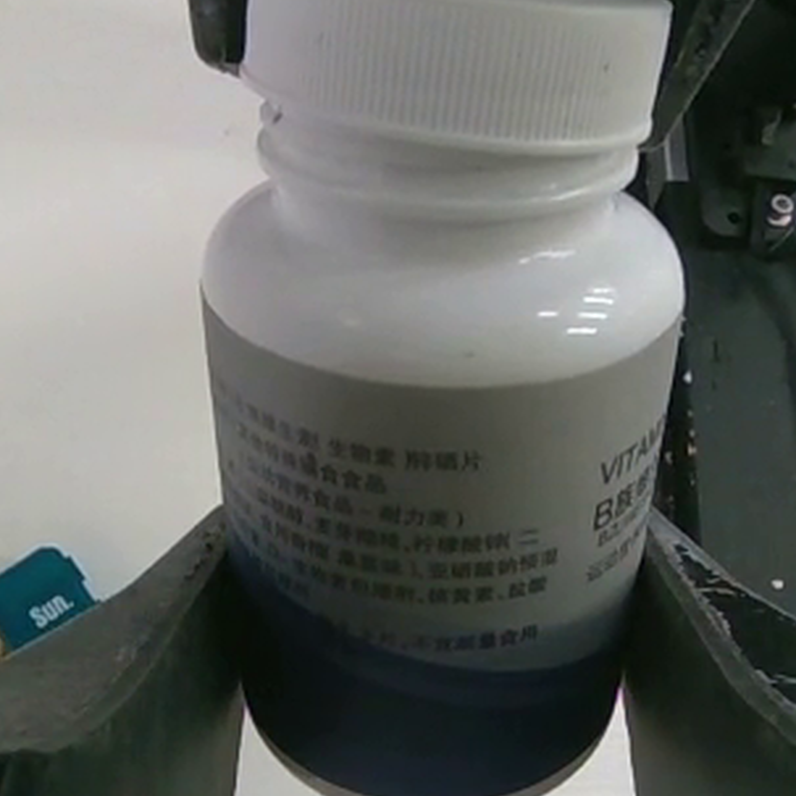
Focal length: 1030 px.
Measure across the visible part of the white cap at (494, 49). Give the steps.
Physical span ~ 3.6 cm
Opposite edges: (249, 25), (659, 66)
Span in the image = sqrt((659 - 249)**2 + (66 - 25)**2) = 412 px
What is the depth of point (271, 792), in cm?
34.1
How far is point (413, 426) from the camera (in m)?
0.09
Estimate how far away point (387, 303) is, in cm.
9.0
